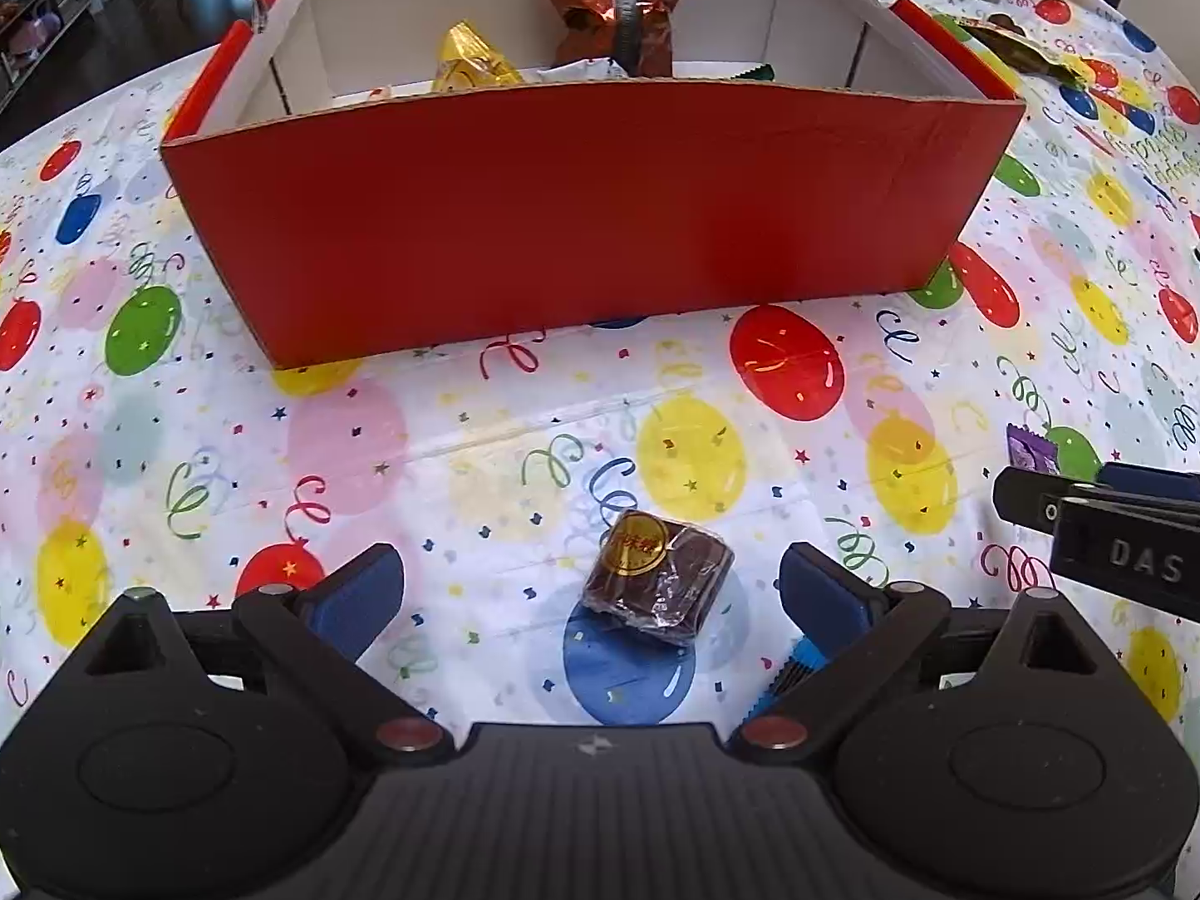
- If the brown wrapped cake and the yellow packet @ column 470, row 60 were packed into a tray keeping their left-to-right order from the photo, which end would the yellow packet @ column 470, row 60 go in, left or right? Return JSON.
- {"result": "left"}
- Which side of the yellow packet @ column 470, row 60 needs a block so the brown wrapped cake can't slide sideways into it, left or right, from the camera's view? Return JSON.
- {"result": "right"}
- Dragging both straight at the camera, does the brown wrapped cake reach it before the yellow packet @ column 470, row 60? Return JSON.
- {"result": "yes"}
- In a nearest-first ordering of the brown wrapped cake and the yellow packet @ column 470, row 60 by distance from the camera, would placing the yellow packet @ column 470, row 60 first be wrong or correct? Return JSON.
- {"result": "wrong"}
